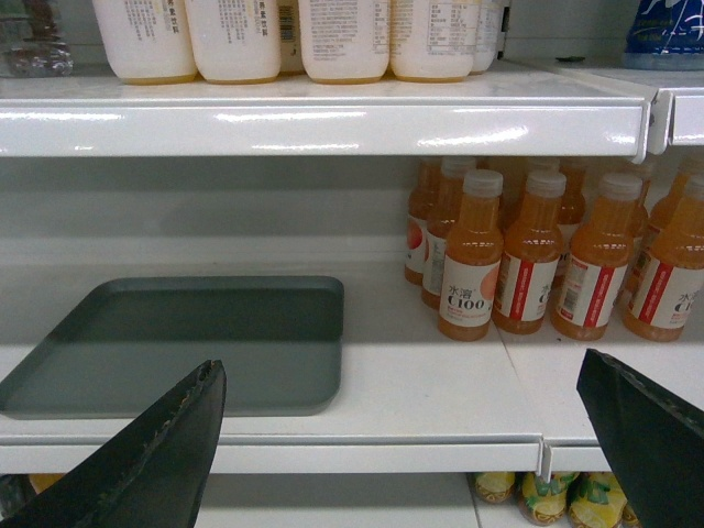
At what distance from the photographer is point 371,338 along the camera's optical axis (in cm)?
52.8

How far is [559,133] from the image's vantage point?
26.2 centimetres

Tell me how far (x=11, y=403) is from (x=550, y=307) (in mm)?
603

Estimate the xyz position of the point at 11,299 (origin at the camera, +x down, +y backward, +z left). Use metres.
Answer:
(0.039, -0.606, 0.484)

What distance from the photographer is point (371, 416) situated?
42.1cm

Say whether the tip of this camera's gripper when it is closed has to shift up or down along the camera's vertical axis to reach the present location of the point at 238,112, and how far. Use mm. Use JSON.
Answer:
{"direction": "up", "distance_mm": 113}

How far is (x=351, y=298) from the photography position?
0.603 metres

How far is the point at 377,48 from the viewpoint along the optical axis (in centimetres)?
30.7

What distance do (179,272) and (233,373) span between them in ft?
0.871

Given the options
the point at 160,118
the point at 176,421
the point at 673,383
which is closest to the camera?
the point at 176,421

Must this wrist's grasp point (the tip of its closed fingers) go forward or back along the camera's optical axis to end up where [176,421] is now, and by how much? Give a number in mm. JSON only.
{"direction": "back", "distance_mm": 24}

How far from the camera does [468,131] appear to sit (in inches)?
10.23

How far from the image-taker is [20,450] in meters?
0.396

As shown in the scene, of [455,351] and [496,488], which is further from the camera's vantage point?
[496,488]

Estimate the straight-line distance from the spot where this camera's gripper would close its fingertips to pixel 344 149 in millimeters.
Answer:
186

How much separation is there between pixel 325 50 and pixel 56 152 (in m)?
0.180

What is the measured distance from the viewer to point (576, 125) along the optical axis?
26.0cm

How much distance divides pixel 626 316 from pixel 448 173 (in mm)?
286

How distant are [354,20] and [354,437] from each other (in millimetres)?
335

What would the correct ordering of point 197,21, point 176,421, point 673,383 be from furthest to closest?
point 673,383, point 197,21, point 176,421

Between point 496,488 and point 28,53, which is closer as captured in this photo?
point 28,53

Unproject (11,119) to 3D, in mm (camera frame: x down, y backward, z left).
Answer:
(-86, -247, 197)

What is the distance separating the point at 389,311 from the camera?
0.577 m

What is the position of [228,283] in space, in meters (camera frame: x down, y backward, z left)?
(0.016, -0.624, 0.189)

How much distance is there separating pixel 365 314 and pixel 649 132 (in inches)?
14.85

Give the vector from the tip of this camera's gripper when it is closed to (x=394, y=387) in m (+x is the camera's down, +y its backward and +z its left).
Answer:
(0.097, -0.354, -0.024)

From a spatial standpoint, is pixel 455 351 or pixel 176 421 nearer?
pixel 176 421
